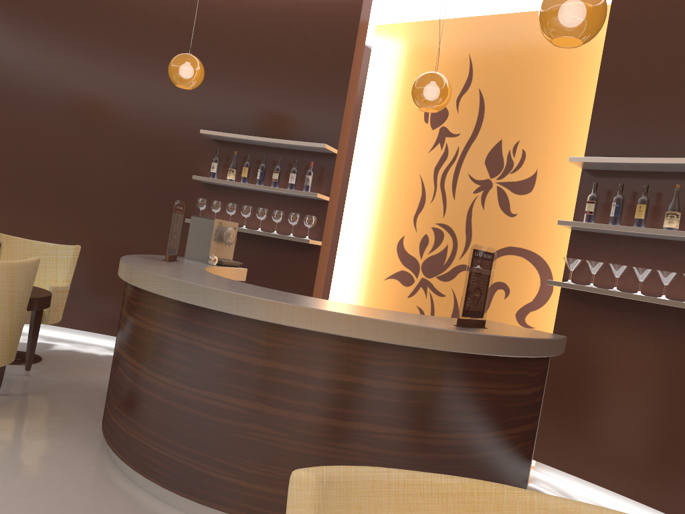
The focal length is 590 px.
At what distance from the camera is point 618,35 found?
166 inches

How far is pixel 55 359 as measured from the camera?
5.20 metres

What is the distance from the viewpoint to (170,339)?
2936mm

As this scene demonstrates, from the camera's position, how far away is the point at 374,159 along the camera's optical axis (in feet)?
20.4

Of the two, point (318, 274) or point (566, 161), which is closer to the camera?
point (566, 161)

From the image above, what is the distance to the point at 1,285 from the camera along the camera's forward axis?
335 cm

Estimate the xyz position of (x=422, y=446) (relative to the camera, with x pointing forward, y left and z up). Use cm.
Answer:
(276, -37, -88)

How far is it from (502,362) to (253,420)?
124 cm

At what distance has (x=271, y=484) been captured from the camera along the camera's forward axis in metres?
2.70

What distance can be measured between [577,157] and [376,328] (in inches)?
90.1

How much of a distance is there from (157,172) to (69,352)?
193 centimetres

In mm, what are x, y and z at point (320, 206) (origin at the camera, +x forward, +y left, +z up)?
(5570, 210, 474)

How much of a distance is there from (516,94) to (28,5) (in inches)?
193

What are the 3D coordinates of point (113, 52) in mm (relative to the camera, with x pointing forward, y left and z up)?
(6037, 2331, 2080)

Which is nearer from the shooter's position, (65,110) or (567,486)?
(567,486)

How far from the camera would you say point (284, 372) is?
269 cm

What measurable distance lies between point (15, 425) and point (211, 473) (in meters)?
1.57

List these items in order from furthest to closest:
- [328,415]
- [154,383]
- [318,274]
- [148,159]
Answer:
1. [148,159]
2. [318,274]
3. [154,383]
4. [328,415]

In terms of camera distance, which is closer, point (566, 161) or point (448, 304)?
point (566, 161)

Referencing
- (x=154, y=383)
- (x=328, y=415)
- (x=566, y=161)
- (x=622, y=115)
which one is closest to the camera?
(x=328, y=415)

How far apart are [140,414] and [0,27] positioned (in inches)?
193

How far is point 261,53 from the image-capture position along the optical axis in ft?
19.2

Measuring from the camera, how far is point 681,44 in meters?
3.93
